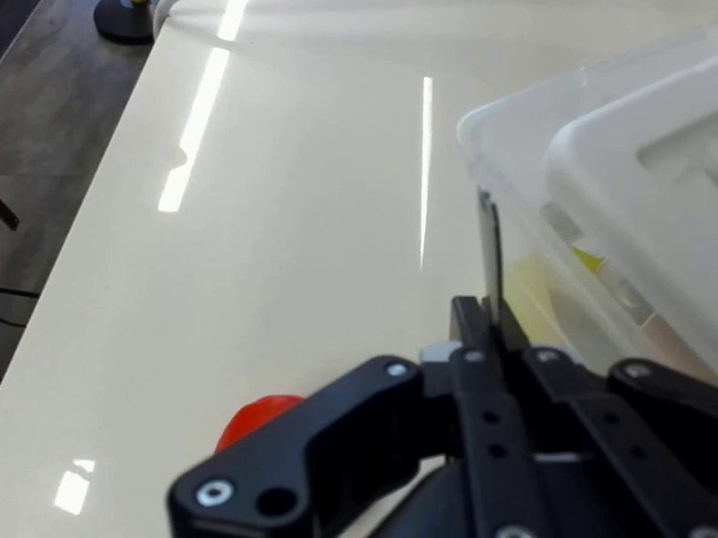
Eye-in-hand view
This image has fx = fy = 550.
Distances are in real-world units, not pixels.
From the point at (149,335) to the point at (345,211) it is 12.7 cm.
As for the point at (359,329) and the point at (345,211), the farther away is the point at (345,211).
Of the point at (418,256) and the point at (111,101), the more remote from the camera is the point at (111,101).
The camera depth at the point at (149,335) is 28.7 cm.
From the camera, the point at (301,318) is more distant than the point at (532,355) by 16.1 cm.
